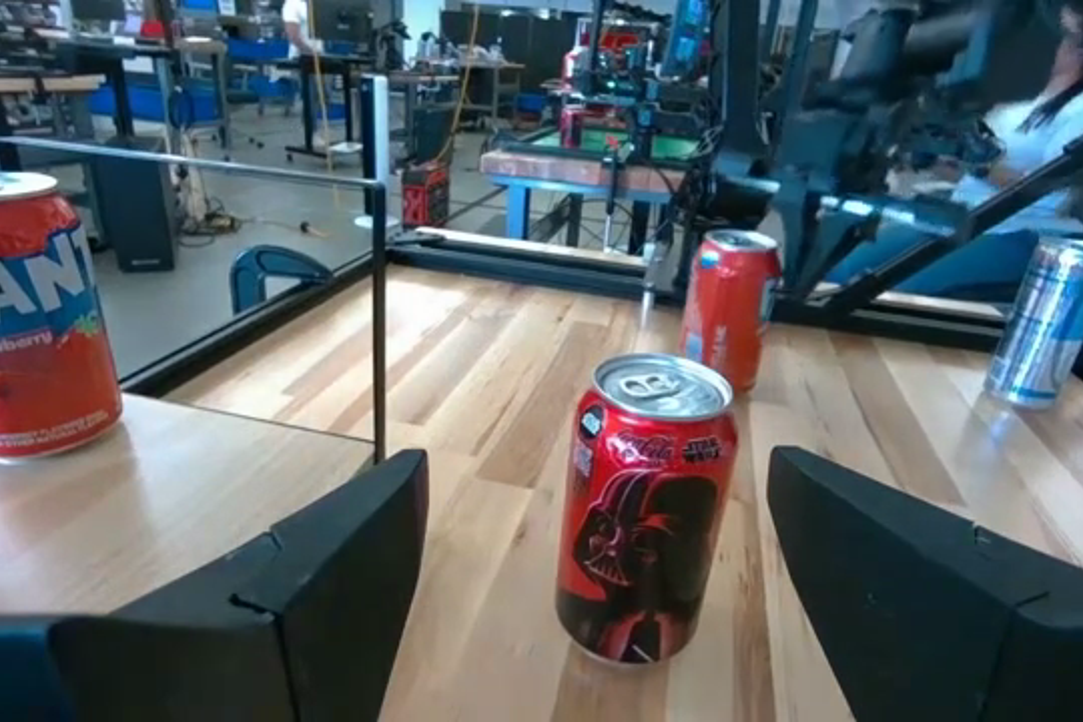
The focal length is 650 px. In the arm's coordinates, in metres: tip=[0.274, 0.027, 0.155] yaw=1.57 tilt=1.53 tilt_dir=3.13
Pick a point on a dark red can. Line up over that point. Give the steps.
Dark red can: at (646, 510)
Spot straight below the gripper: below the image
Error right in the image ~ 0.033 m
Error up in the image ~ 0.106 m
Image right, in the arm's axes = (cos(yaw), sin(yaw)) = (cos(1.57), sin(1.57)) = (0.001, 1.000)
Image up, in the arm's axes = (-sin(yaw), cos(yaw)) = (-1.000, 0.001)
Move = error right * image right + error up * image up = 0.033 * (0.001, 1.000) + 0.106 * (-1.000, 0.001) = (-0.106, 0.033) m
Target = tip + move = (0.274, 0.027) + (-0.106, 0.033) = (0.168, 0.060) m
Length of the move = sqrt((-0.106)**2 + 0.033**2) = 0.111 m
Lined up before moving (within 0.02 m)? 0.111 >= 0.02, so no
